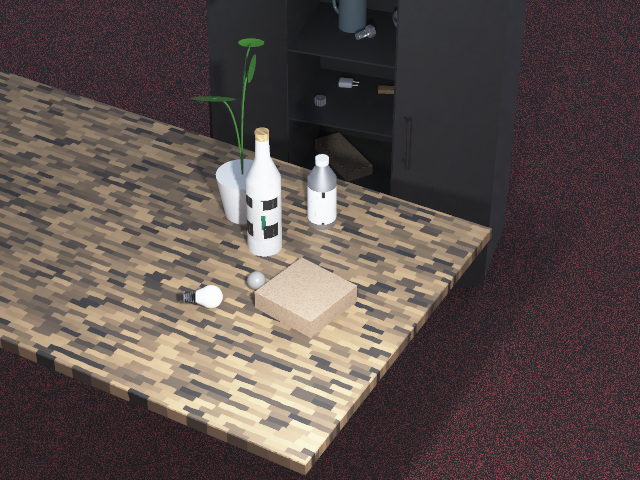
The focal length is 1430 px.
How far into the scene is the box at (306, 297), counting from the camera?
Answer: approximately 2.96m
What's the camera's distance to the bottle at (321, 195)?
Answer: approximately 3.17m
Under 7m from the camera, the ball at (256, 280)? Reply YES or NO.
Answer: YES
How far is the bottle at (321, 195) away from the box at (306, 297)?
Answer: approximately 0.30m
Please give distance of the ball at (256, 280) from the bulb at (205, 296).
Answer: approximately 0.12m
